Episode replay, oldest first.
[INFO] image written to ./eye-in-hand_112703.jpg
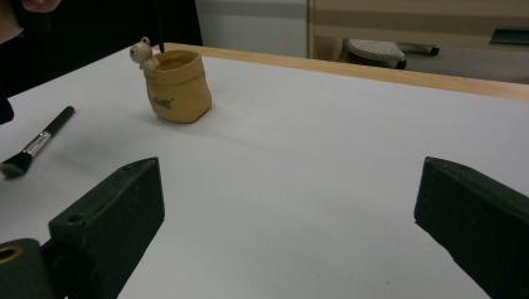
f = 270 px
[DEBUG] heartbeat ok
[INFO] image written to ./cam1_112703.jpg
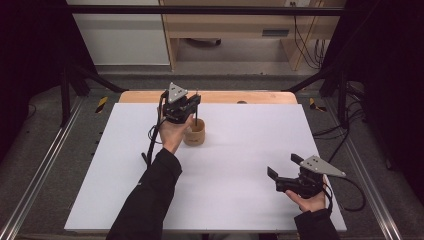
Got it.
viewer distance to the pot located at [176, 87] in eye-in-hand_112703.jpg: 33.5 cm
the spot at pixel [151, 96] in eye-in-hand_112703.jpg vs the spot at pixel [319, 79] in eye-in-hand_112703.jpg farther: the spot at pixel [319, 79] in eye-in-hand_112703.jpg
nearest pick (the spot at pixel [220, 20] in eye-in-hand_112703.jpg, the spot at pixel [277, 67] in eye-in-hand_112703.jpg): the spot at pixel [277, 67] in eye-in-hand_112703.jpg
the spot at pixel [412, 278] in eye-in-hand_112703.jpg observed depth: 18.8 cm
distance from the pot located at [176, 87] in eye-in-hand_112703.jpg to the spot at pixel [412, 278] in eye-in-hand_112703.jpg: 30.5 cm
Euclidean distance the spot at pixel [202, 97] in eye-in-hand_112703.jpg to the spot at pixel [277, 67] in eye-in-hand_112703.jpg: 18.0 cm
